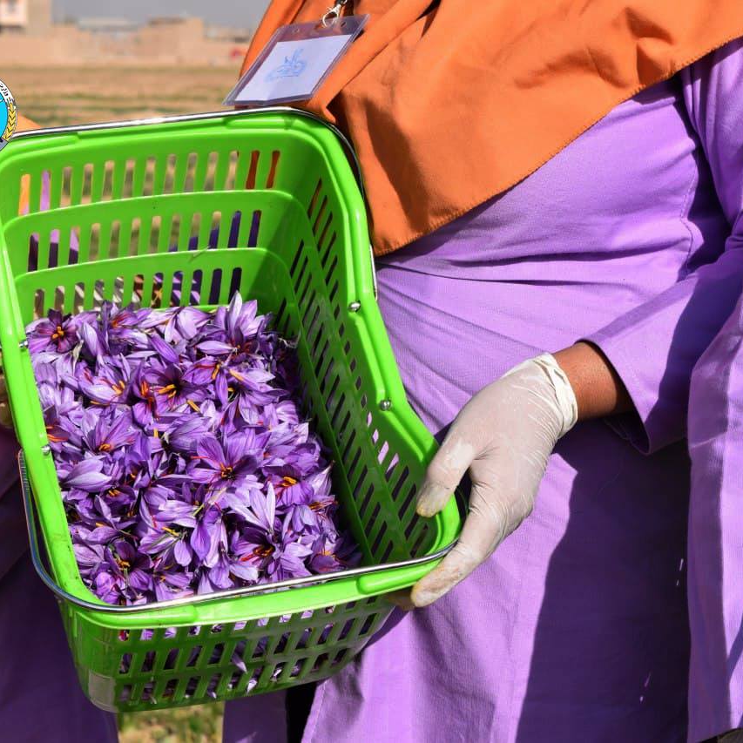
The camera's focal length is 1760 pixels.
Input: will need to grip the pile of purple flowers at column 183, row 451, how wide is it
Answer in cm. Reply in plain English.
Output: It's about 18.0 cm across.
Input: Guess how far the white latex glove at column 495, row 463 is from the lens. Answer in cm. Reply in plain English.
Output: Its depth is about 103.5 cm.
